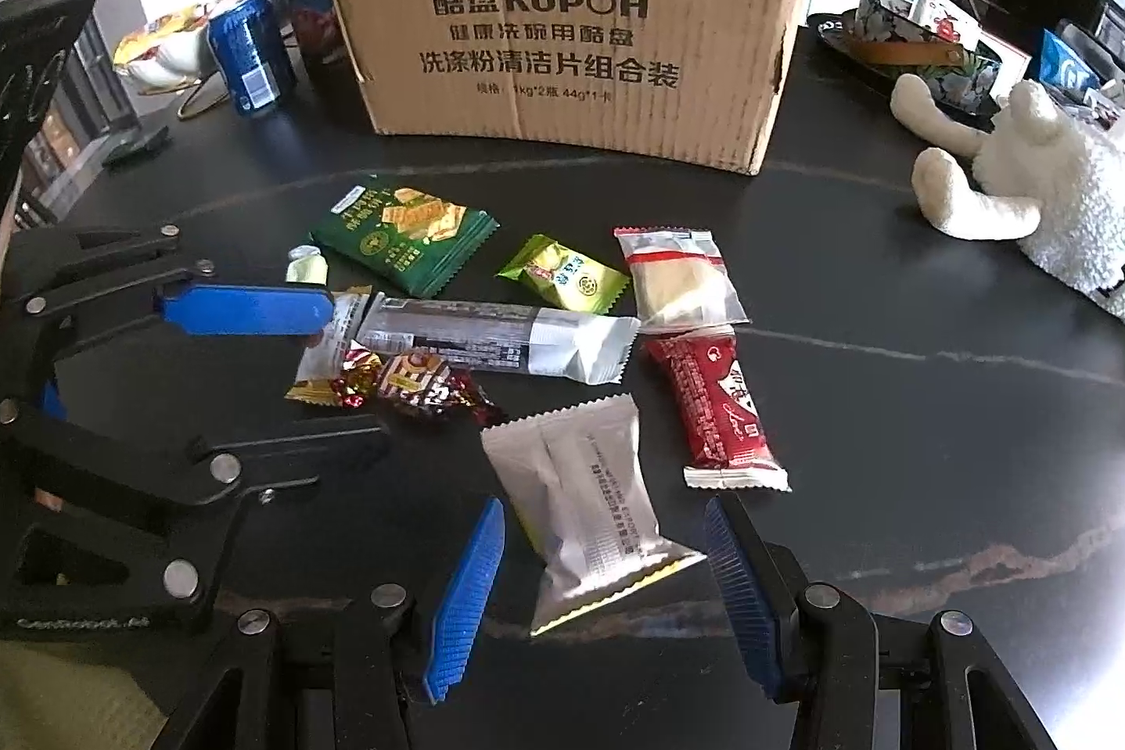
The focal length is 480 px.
With pixel x growing to the right, is the x of the white packet at (685, 291) minus the x of the silver packet at (472, 333) positive or negative?
1: negative
2: positive
2
Keeping the silver packet at (472, 333) visible while masking the white packet at (685, 291), from which side of the image should a card slide in: left or right?
1: left
2: right
2
